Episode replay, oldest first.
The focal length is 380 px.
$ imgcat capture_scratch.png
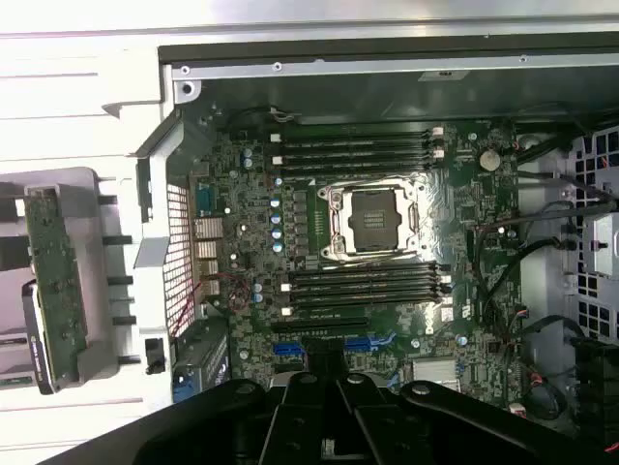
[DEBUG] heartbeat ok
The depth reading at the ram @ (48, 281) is 0.300 m.
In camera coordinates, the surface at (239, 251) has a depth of 0.355 m.
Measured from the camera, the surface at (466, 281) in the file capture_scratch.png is 0.364 m away.
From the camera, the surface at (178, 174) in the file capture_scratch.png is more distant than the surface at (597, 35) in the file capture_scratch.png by 0.075 m.
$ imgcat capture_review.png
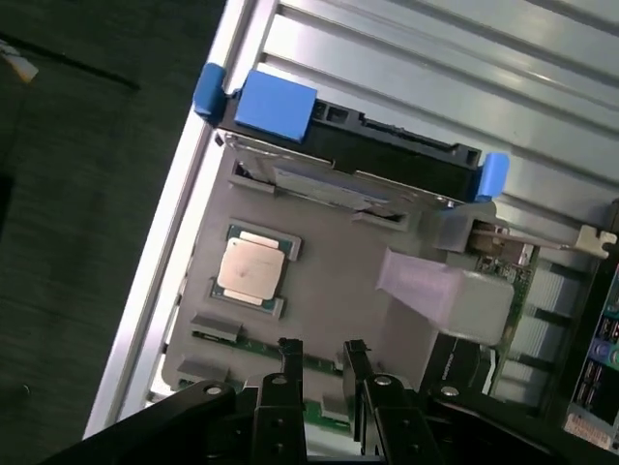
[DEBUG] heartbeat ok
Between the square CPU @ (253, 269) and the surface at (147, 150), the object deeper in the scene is the surface at (147, 150).
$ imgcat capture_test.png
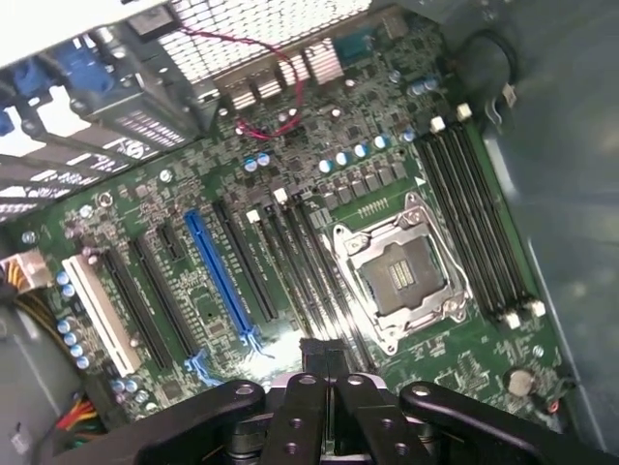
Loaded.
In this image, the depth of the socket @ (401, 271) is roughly 0.270 m.
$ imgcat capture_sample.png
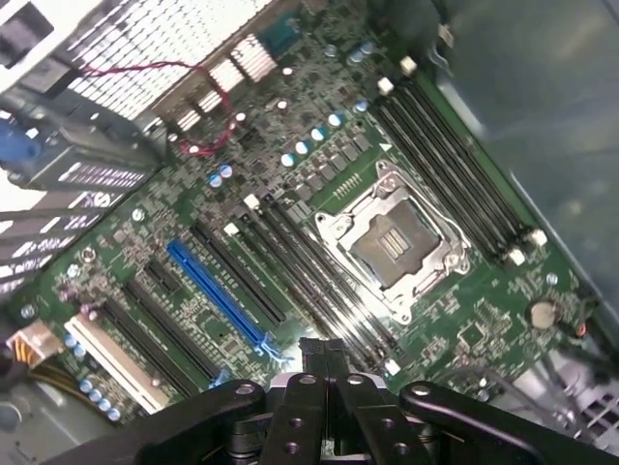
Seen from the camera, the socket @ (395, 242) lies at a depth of 0.266 m.
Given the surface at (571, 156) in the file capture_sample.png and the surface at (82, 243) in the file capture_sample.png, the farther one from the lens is the surface at (82, 243) in the file capture_sample.png.
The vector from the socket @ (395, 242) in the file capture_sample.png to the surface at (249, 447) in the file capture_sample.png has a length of 0.193 m.
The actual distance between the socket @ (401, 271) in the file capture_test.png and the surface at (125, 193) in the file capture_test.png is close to 0.197 m.
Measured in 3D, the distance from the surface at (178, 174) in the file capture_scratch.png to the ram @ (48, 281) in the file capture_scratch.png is 0.137 m.
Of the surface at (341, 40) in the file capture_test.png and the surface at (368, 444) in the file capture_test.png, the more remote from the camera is the surface at (341, 40) in the file capture_test.png.
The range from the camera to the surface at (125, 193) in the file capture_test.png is 0.254 m.
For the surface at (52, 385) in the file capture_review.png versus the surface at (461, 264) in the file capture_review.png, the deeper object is the surface at (52, 385) in the file capture_review.png.
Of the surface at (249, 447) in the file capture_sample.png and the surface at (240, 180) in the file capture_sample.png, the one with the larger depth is the surface at (240, 180) in the file capture_sample.png.
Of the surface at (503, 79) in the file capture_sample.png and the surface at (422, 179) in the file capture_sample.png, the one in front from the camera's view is the surface at (503, 79) in the file capture_sample.png.
